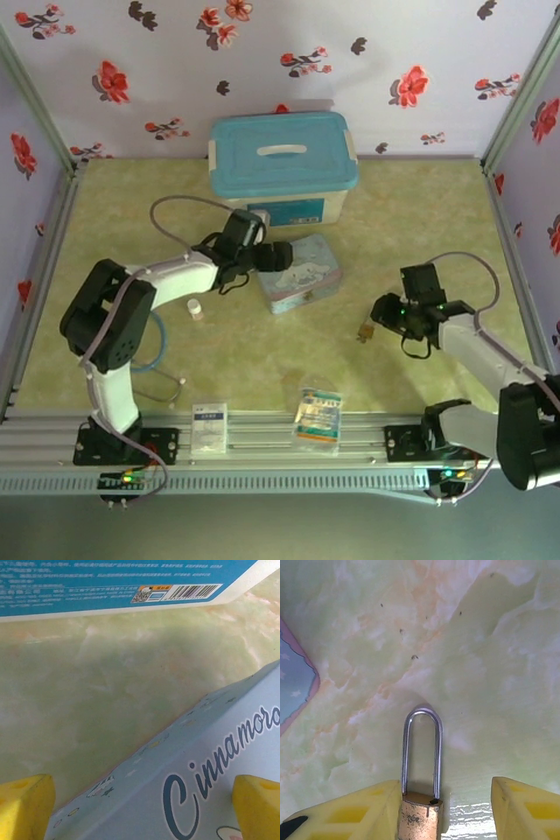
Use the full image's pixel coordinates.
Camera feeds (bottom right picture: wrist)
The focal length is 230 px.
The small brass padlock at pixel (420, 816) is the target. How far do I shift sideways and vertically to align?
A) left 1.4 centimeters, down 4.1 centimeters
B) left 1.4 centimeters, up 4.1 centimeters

A)

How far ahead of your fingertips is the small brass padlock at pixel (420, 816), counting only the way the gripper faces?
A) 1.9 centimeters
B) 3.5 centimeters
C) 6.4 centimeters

A)

